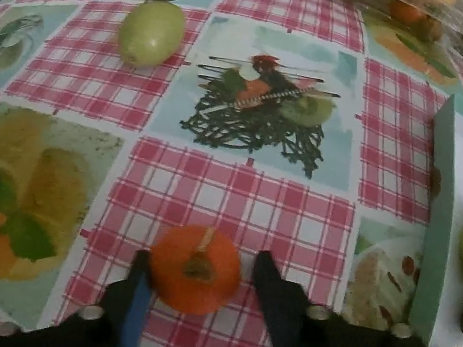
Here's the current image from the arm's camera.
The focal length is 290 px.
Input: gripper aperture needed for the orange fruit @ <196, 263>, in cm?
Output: 3.4
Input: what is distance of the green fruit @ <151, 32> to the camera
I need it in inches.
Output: 6.2
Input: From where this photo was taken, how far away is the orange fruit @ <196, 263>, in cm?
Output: 10.2
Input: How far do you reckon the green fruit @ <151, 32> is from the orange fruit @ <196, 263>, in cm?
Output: 13.6
